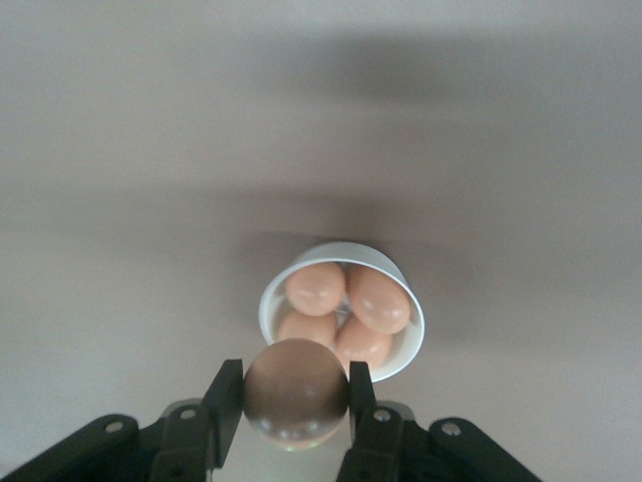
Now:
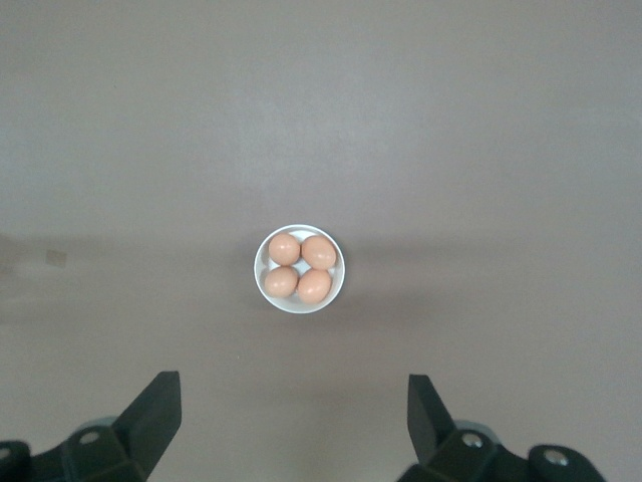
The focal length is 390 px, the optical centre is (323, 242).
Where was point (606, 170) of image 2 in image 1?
out of view
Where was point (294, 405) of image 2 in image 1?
[317, 448]
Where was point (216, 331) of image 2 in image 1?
[207, 359]
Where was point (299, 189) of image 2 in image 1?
[351, 168]
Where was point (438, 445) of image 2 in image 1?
on the gripper
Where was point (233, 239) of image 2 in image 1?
[226, 241]
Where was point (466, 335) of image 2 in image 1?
[597, 416]
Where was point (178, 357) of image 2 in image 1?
[157, 380]
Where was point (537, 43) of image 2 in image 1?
out of view
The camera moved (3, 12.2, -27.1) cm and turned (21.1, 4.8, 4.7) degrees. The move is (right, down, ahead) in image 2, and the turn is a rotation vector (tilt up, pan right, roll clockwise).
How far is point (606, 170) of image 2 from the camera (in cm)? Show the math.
Match in image 1: out of view, so can't triangulate
Depth by eye ~ 52.5 cm
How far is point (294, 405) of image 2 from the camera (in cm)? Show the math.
Match in image 1: (317, 448)
Lens distortion: small
Corrected for the turn = (317, 448) rotated by (-21.1, -4.8, -4.7) degrees = (306, 692)
Parallax in y = 692 - 405 = 287 px
Pixels from centre = 692 - 242 = 450 px
Depth = (focal length * move down - pixels from centre * move ahead) / parallax = (390 * 12.2 - 450 * (-27.1)) / 287 = (4758 - (-12195)) / 287 = 16953 / 287 = 59.1 cm
